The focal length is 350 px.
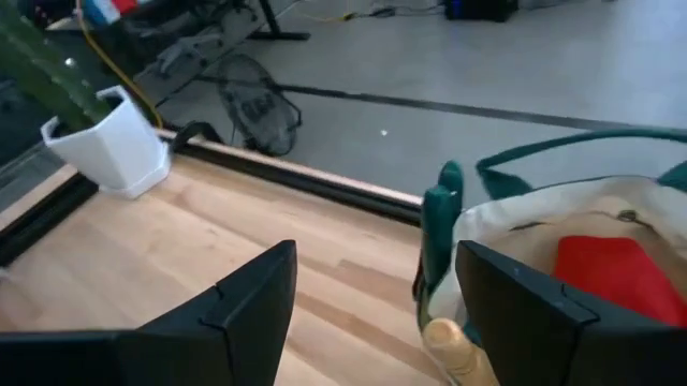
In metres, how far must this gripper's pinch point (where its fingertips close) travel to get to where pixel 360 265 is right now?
0.29

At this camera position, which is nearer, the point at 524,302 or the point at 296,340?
the point at 524,302

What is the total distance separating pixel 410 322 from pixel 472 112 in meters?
1.72

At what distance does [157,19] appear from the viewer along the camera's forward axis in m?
3.15

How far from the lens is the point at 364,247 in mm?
407

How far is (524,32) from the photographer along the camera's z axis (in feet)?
7.41

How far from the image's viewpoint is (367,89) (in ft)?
7.39

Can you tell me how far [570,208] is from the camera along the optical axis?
0.24 metres

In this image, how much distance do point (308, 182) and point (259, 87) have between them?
148.7 cm

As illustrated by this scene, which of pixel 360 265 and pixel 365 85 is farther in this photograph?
pixel 365 85

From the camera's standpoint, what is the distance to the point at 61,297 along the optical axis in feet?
1.56

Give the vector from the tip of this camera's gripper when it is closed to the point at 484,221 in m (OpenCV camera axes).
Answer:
(0.080, 0.001, 0.124)

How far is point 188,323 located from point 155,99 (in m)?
3.40

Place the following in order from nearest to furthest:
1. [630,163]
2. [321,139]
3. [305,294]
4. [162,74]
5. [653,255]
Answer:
[653,255] < [305,294] < [630,163] < [321,139] < [162,74]

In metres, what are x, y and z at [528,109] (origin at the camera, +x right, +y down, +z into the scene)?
(0.909, -0.423, 1.757)

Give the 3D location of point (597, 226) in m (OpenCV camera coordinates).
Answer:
(0.174, 0.024, 0.242)

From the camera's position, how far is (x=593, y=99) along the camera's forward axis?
1697 mm

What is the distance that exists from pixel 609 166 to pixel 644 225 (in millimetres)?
1474

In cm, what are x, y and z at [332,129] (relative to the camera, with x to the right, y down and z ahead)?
(-10.7, -37.8, 206.3)

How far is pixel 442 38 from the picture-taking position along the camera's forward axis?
2.47 metres

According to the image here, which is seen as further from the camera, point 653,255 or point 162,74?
point 162,74

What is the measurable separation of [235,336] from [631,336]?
0.201ft

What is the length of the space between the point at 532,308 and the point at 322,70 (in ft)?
8.84

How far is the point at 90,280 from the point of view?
0.48 meters

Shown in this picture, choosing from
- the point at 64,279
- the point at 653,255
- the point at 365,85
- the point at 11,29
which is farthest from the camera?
the point at 365,85

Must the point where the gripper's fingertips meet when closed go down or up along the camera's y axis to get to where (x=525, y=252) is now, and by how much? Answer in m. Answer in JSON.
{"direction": "down", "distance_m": 0.026}

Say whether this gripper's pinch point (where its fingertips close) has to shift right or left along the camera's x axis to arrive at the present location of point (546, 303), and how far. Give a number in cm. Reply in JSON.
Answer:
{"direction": "right", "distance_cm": 2.7}
